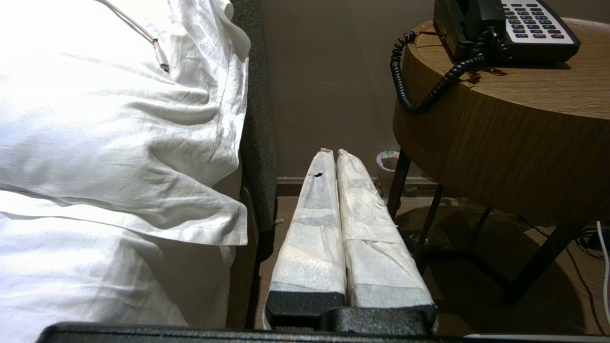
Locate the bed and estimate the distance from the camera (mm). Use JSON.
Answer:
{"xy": [95, 143], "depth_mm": 254}

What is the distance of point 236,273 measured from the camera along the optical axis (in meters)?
0.556

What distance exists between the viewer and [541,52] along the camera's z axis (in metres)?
0.399

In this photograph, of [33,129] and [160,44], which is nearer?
[33,129]

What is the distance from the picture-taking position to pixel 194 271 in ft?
1.110

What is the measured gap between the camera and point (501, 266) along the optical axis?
832 mm

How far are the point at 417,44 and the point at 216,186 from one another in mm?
372

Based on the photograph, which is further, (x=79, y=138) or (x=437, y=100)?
(x=437, y=100)

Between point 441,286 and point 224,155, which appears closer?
point 224,155

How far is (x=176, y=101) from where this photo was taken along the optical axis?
334mm

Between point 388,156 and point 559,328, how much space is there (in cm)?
58.7

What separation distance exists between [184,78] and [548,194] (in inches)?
18.64

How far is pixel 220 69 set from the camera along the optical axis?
43.6 cm

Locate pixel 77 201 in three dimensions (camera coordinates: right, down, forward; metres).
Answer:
(-0.198, 0.023, 0.260)

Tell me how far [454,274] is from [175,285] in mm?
745

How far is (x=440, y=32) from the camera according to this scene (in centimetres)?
48.8

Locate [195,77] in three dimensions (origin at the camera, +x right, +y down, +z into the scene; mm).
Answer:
(-142, -124, 388)

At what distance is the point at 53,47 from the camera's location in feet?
0.963
